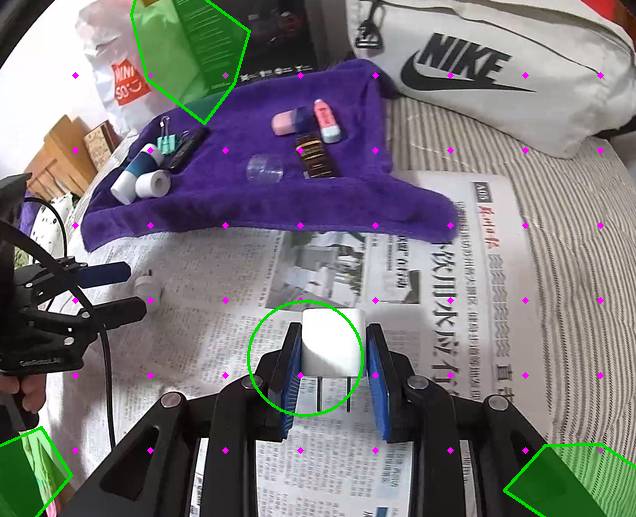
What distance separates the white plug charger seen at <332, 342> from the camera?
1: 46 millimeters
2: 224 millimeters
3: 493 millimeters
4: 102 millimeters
4
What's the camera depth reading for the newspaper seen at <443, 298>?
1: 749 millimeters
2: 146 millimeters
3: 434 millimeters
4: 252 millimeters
2
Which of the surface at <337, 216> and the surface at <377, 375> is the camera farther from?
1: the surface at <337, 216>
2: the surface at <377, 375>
1
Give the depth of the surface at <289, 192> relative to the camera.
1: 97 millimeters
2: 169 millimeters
2
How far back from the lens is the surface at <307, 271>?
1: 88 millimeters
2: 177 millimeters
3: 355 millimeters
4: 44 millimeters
2
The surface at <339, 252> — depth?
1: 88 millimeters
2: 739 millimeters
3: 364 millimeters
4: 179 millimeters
4
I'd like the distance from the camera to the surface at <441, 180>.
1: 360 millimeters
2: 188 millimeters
2
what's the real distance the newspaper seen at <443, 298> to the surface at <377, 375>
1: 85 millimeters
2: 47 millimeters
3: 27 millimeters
1
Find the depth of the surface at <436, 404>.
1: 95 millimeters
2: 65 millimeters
2
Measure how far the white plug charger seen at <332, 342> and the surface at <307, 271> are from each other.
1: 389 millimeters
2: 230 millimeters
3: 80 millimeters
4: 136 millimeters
3
